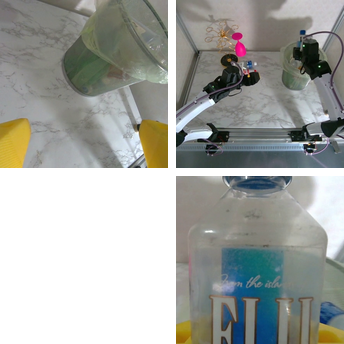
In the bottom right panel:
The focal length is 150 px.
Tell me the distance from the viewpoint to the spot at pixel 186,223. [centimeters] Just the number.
47.1
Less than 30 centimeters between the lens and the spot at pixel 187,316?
No
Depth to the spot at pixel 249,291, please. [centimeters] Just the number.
5.2
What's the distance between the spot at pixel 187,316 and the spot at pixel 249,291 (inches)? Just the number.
19.3
